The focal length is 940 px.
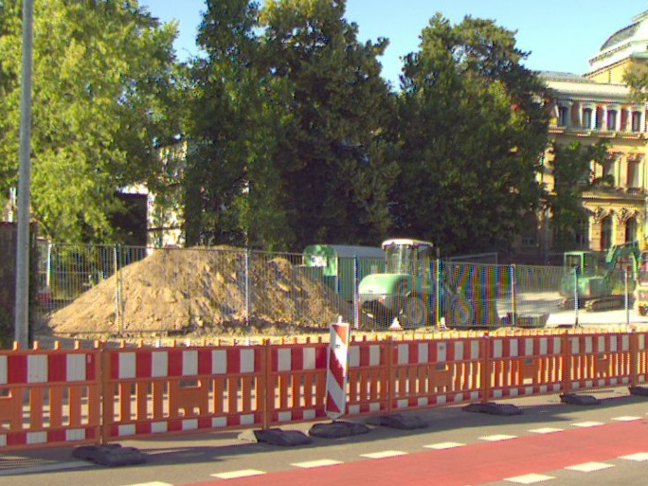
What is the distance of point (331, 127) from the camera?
4890 cm

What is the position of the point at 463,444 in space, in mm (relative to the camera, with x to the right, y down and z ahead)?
(1460, 2060, 10040)

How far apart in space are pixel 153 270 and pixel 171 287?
3.50ft

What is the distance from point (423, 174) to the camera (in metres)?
51.3

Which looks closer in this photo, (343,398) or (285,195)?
(343,398)

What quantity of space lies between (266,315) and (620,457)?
14.0 meters

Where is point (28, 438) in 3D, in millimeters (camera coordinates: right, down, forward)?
(-2748, 1745, 8480)

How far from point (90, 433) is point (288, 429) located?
7.71 ft

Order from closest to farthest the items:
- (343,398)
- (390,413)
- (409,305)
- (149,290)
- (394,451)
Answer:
(394,451) → (390,413) → (343,398) → (149,290) → (409,305)

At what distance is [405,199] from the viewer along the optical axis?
173ft

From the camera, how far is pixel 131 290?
71.6 feet

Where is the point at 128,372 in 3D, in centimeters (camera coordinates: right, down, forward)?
(-197, 125, 926)

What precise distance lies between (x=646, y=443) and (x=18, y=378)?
6.57 meters

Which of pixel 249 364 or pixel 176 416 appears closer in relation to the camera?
pixel 176 416

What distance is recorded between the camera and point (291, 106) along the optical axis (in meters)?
50.9

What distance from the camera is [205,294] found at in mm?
22236

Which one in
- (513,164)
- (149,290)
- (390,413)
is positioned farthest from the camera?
(513,164)

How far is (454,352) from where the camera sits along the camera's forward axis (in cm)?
1314

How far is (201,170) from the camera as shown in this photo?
4518 centimetres

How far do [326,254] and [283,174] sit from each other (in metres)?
10.2

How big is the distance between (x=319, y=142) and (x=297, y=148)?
48.2 inches

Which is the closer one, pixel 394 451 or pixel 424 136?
pixel 394 451

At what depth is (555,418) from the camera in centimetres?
1257
